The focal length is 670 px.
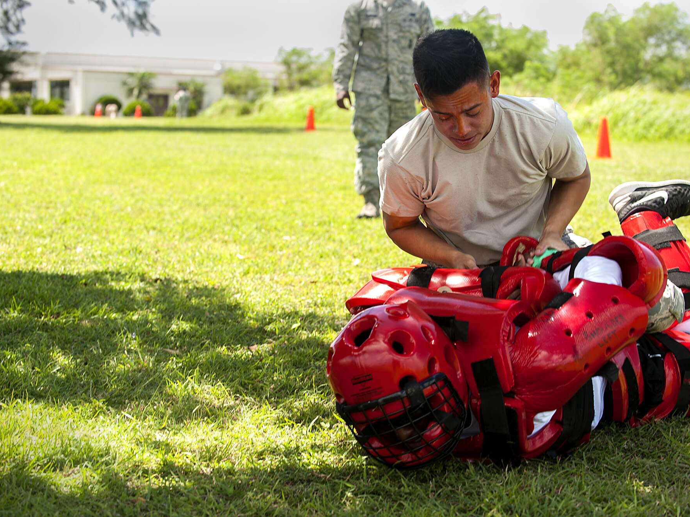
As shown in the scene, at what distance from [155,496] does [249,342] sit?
1450mm

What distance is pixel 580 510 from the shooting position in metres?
2.07

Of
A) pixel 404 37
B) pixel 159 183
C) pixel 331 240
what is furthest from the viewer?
pixel 159 183

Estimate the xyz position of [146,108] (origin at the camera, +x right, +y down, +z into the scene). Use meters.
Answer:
(-15.00, -11.36, 50.77)

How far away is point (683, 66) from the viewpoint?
4622cm

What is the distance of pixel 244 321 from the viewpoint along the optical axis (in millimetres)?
3868

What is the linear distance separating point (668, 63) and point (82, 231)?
162ft

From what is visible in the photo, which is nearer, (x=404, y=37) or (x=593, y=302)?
(x=593, y=302)

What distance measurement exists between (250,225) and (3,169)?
5580 millimetres

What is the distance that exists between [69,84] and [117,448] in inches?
2919

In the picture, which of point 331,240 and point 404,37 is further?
point 404,37

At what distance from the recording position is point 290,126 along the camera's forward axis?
2631 centimetres

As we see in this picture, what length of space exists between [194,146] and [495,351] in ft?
47.0

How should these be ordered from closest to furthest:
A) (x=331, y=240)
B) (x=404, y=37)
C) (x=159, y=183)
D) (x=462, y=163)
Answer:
(x=462, y=163) < (x=331, y=240) < (x=404, y=37) < (x=159, y=183)

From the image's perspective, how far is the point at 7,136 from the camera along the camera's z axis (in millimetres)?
17305

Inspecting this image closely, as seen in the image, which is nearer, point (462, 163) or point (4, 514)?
point (4, 514)

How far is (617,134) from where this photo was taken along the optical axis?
728 inches

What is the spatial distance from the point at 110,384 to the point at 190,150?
1209 centimetres

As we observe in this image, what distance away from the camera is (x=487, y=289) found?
253cm

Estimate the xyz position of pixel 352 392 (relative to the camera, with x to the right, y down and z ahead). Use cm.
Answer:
(2, 42, 210)

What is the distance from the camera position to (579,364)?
6.87ft

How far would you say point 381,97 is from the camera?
7274 mm

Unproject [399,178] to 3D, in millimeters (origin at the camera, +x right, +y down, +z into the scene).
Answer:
(247, -364, 3014)
